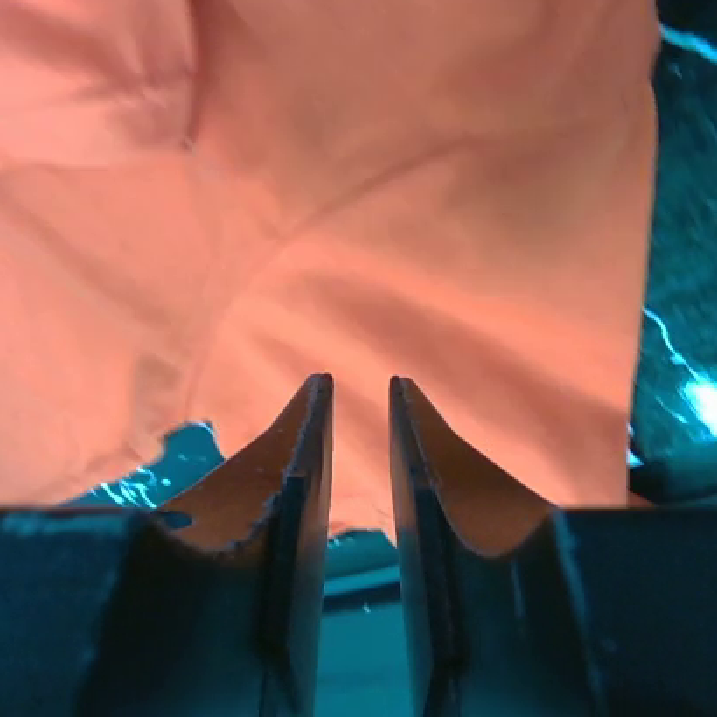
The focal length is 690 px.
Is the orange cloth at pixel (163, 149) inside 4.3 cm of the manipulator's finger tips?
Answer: No
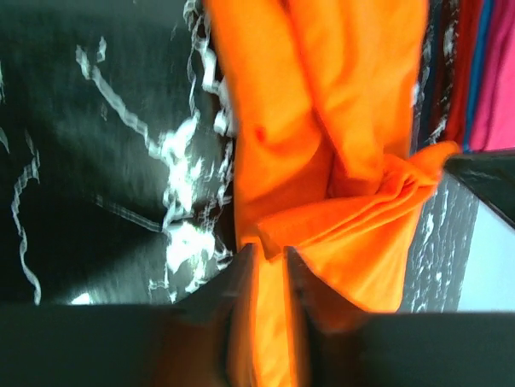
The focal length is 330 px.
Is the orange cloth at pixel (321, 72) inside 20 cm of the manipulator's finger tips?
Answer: Yes
